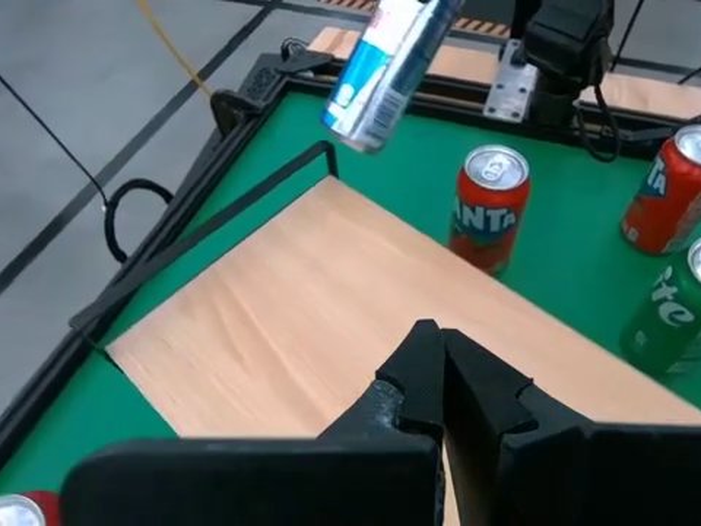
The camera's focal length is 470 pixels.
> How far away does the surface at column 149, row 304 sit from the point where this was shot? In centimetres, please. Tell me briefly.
Roughly 49.4cm from the viewpoint.
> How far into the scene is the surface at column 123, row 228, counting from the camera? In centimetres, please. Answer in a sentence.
Its depth is about 165.0cm.
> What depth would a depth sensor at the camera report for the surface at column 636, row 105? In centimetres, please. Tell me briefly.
Roughly 61.0cm from the viewpoint.
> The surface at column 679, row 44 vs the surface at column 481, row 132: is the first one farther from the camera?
Yes.
